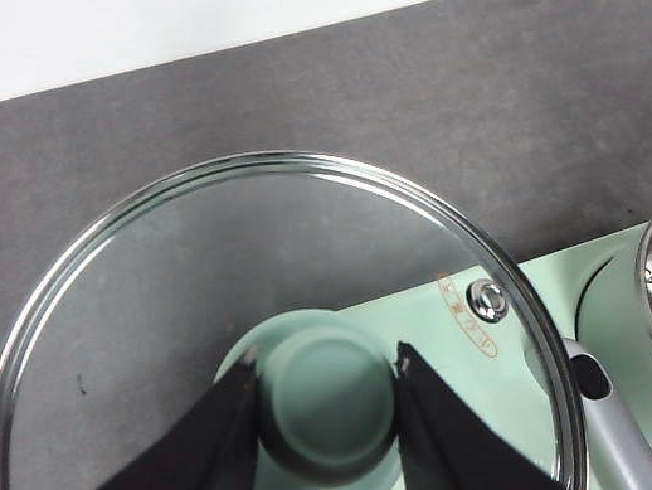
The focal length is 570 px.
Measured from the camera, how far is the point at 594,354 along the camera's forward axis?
358 mm

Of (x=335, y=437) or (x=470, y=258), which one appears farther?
(x=470, y=258)

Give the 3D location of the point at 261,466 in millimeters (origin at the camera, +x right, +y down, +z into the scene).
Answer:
(-13, 44, 116)

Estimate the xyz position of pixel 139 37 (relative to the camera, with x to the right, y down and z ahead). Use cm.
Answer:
(-16.7, -18.6, 51.0)

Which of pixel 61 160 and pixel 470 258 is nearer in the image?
pixel 470 258

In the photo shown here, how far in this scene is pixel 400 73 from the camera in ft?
1.793

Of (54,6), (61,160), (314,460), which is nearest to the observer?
(314,460)

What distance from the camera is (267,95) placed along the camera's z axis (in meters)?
0.536

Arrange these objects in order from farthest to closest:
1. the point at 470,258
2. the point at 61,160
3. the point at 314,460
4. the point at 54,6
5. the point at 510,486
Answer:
the point at 61,160 → the point at 54,6 → the point at 470,258 → the point at 314,460 → the point at 510,486

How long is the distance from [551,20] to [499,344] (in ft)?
1.665

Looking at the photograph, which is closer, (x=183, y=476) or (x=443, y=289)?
(x=183, y=476)

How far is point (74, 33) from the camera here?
48.3 cm

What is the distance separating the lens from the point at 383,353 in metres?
0.112

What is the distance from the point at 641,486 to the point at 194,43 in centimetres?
48.8

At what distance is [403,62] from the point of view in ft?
1.814

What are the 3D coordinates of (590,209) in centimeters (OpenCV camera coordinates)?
(22.5, -3.0, 48.6)

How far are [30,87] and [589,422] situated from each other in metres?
0.519

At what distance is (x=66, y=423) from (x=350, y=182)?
0.950 ft

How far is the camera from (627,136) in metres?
0.520

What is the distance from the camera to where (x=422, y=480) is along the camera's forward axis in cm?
10.0

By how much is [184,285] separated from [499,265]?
3.94 inches

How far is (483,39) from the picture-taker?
0.567 metres
